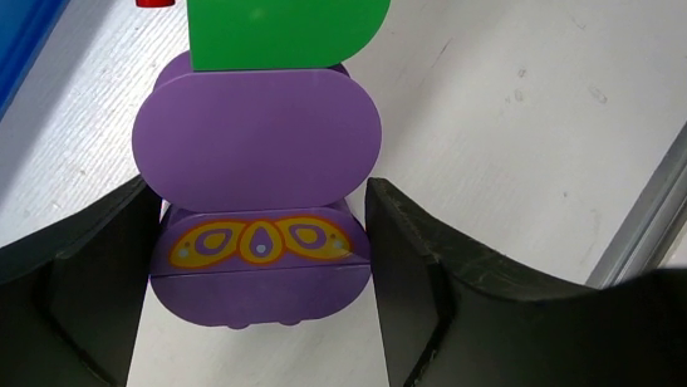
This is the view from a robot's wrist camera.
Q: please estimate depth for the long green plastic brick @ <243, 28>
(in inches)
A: That's 4.4 in.
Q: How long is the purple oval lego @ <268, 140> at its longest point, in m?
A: I'd say 0.062 m.
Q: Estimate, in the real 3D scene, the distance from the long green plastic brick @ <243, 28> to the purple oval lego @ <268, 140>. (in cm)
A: ~2.8 cm
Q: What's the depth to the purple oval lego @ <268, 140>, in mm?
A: Looks like 124 mm.
